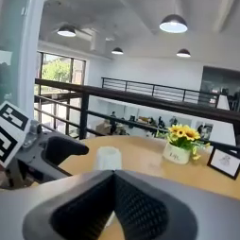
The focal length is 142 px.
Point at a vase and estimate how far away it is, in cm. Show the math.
Position in the image: (109, 158)
Edges: (96, 158), (121, 158)
Apparent size = 121 - 96 = 25 px
Physical size ≈ 4.6 cm
Depth = focal length · physical size / apparent size = 142 · 4.6 / 25 = 26.1 cm
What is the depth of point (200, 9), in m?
3.338
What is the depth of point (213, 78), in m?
4.578
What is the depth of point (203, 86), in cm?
475.2
